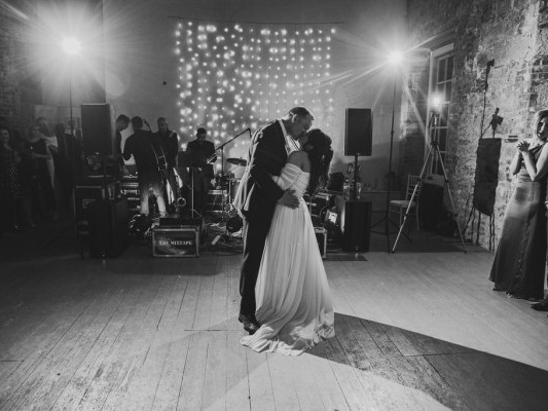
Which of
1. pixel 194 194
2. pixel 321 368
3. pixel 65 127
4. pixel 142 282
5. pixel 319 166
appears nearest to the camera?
pixel 321 368

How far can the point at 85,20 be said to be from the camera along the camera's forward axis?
27.6 ft

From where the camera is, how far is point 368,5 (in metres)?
8.14

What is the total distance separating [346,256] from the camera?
5211 mm

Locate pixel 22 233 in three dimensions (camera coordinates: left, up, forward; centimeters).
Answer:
(378, -42, 616)

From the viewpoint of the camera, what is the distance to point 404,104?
823 cm

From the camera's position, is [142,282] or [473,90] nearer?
[142,282]

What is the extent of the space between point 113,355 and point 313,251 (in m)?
1.53

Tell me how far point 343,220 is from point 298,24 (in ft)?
15.4

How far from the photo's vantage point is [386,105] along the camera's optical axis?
8.42 metres

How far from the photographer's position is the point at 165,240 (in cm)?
498

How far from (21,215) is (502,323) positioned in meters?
6.87

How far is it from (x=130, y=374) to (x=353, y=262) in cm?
309

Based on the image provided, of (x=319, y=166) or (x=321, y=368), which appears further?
(x=319, y=166)

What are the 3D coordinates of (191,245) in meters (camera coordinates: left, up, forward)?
(1.01, -0.49, 5.02)

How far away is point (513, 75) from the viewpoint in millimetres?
5028

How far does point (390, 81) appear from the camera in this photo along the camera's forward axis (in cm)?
837

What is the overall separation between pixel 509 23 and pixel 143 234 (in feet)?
18.3

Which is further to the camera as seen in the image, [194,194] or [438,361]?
[194,194]

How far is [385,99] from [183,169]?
434cm

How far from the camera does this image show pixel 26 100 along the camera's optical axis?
25.8 ft

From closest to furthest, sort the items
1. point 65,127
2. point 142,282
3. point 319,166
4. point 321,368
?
1. point 321,368
2. point 319,166
3. point 142,282
4. point 65,127

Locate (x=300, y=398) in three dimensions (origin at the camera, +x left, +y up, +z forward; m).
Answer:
(-0.15, -1.08, 2.29)
